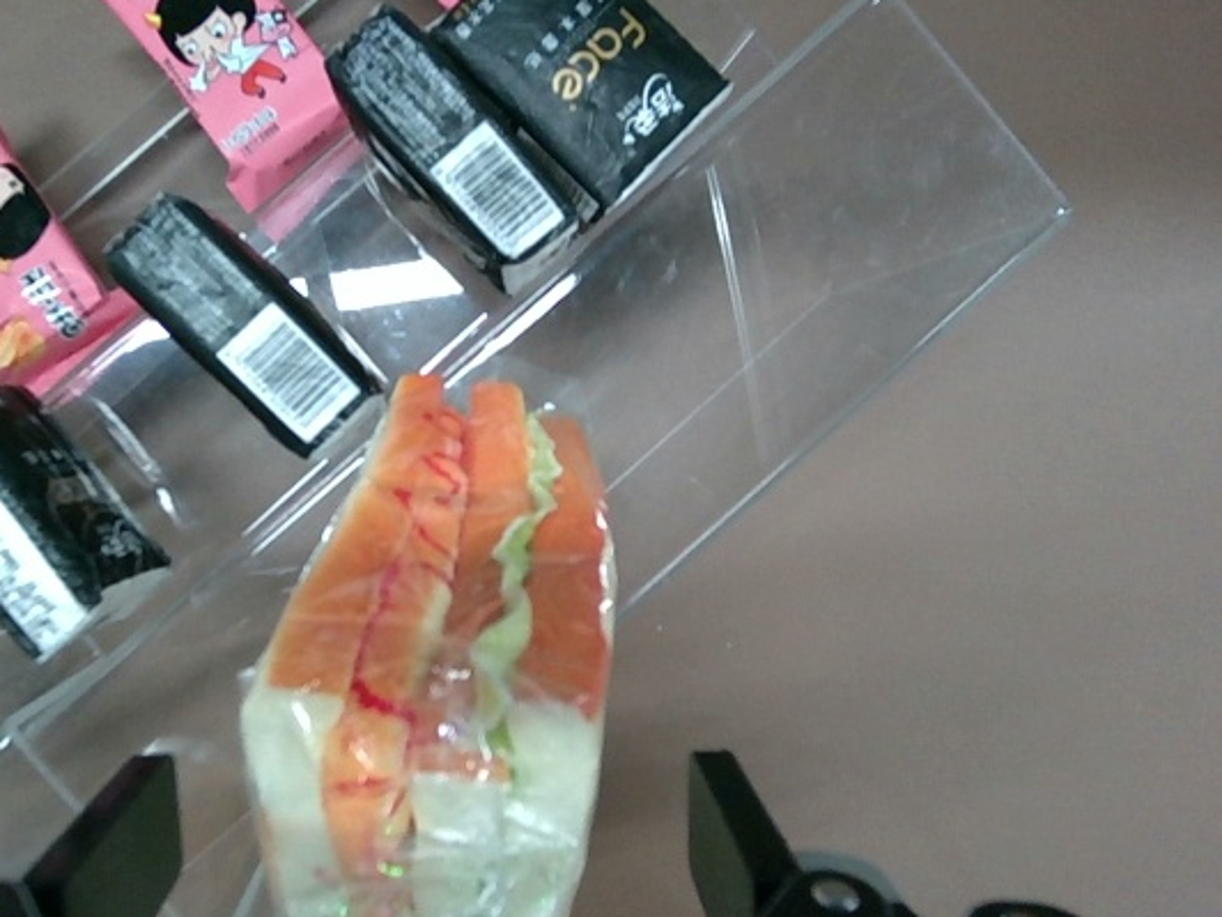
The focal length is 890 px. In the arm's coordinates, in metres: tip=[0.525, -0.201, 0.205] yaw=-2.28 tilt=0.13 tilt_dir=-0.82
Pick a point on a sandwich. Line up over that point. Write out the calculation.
Sandwich: at (435, 718)
Spot straight below the gripper: (441, 762)
Error right in the picture: about 0.002 m
Error up in the picture: about 0.019 m
Picture right, in the arm's axes = (cos(yaw), sin(yaw)) = (cos(-2.28), sin(-2.28)) = (-0.651, -0.759)
Picture up, in the arm's axes = (-sin(yaw), cos(yaw)) = (0.759, -0.651)
Move = error right * picture right + error up * picture up = 0.002 * (-0.651, -0.759) + 0.019 * (0.759, -0.651) = (0.013, -0.014) m
Goal = tip + move = (0.525, -0.201) + (0.013, -0.014) = (0.538, -0.215) m
Distance to move = sqrt(0.013^2 + (-0.014)^2) = 0.019 m
Lined up before the move (within 0.02 m)? 0.019 < 0.02, so yes
